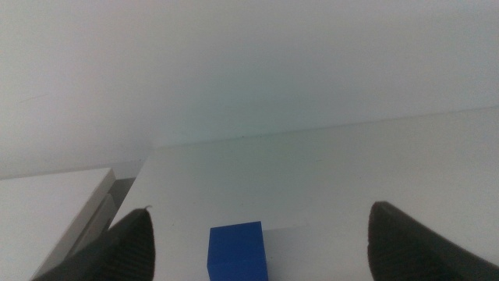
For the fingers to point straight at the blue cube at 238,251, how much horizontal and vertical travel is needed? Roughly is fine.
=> Shift it 1 in to the left and 5 in down.
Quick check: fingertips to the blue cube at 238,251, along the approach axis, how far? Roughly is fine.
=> Approx. 6 in.
